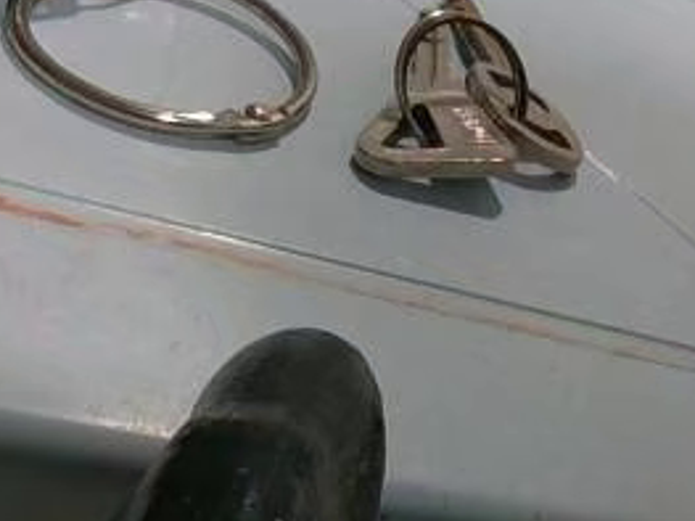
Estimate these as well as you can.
measured depth of point (474, 265): 14.4 cm
far object point (529, 167) vs point (25, 112): Point (529, 167)
point (458, 313) z-depth: 13.5 cm
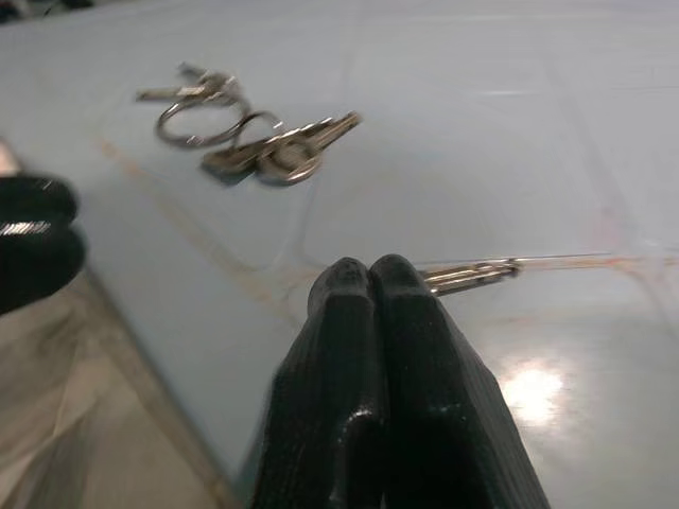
measured depth of point (470, 353): 7.6 cm
far object the key @ (472, 278) vs point (351, 128): Point (351, 128)
point (506, 249) z-depth: 12.1 cm
